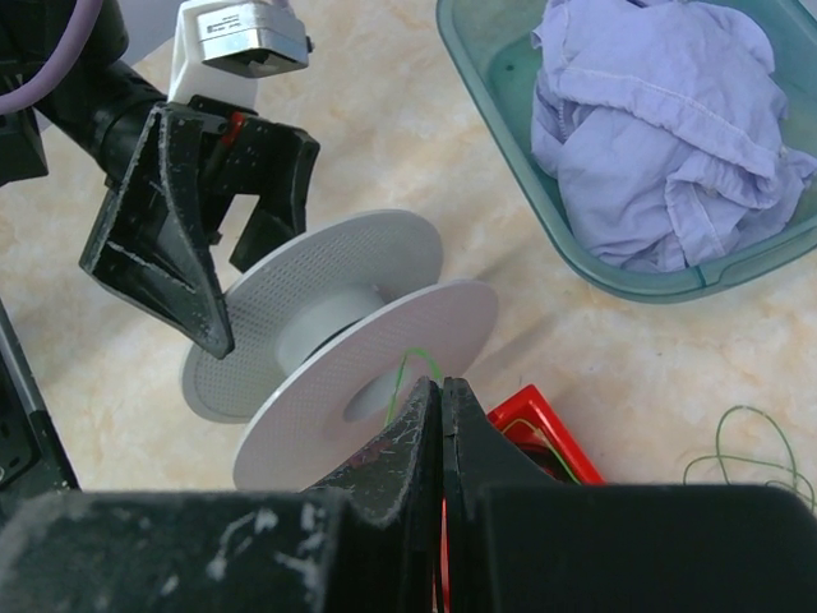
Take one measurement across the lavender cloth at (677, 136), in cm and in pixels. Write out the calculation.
True size ~ 18.6 cm
Edge pixels: (532, 136), (780, 136)
Size in pixels = 780 - 532 = 248 px
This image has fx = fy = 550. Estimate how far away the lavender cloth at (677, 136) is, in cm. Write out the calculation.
Distance from the camera = focal length * true size / size in pixels = 550 * 18.6 / 248 = 41.2 cm
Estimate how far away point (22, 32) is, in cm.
26.9
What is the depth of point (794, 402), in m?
0.407
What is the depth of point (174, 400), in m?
0.495
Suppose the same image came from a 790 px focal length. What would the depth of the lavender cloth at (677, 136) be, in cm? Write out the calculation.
Distance from the camera = focal length * true size / size in pixels = 790 * 18.6 / 248 = 59.3 cm
